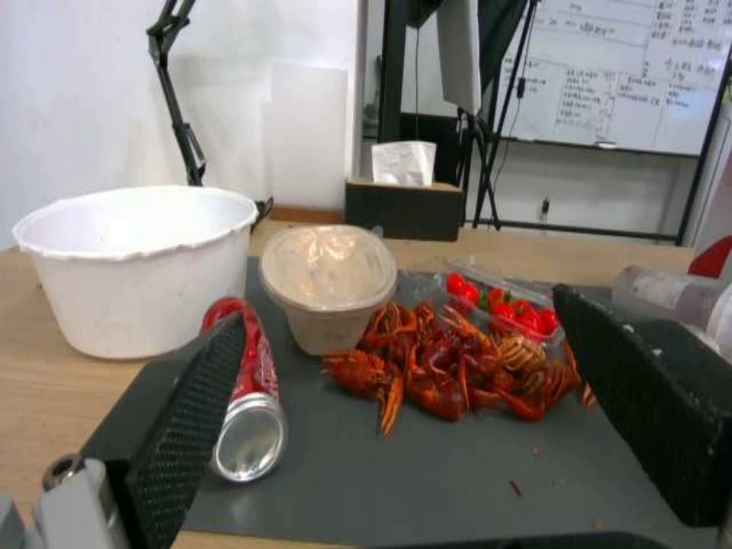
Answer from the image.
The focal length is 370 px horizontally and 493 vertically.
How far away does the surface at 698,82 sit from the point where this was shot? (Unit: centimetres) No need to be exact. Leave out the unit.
236

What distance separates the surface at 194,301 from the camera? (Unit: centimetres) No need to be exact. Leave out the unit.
37

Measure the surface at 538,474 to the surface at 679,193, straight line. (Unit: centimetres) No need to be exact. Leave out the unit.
343

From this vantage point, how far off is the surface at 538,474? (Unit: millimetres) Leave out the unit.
286

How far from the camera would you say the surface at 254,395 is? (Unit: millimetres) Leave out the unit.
248

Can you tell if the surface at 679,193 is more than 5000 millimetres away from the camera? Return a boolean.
false

